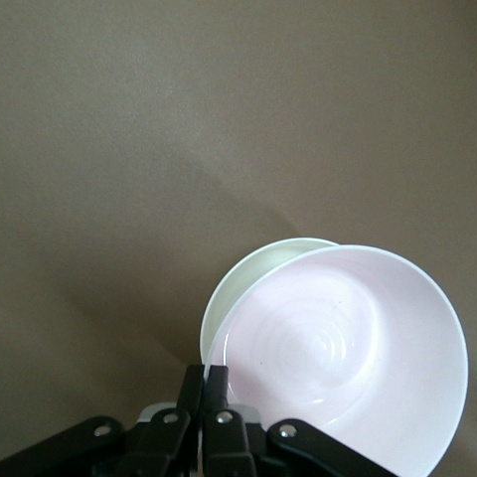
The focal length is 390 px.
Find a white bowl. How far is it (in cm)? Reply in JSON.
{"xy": [345, 343], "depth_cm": 20.1}
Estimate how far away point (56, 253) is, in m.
0.240
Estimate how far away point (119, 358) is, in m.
0.252
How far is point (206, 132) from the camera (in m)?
0.246
